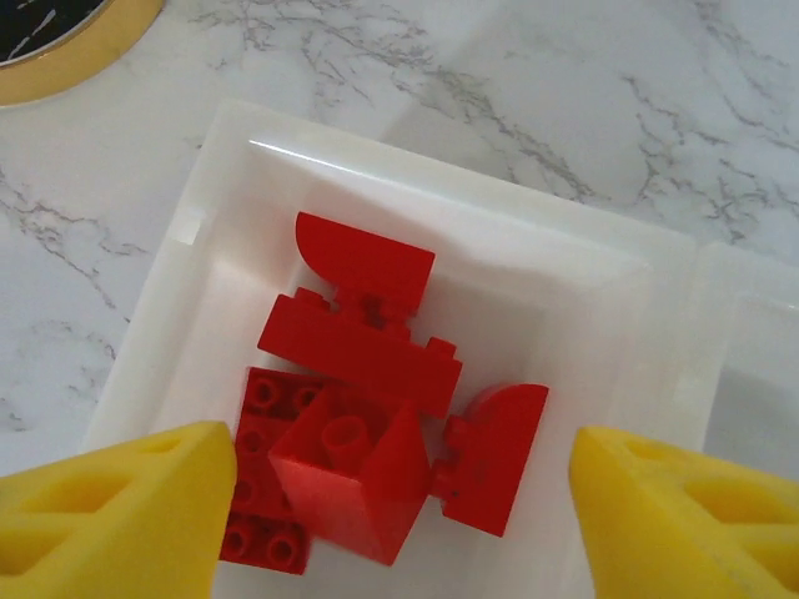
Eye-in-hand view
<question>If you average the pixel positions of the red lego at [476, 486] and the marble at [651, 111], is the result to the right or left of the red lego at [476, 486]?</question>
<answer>Right</answer>
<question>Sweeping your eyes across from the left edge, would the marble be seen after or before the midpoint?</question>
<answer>After</answer>
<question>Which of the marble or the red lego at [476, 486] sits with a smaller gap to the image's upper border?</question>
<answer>The marble</answer>
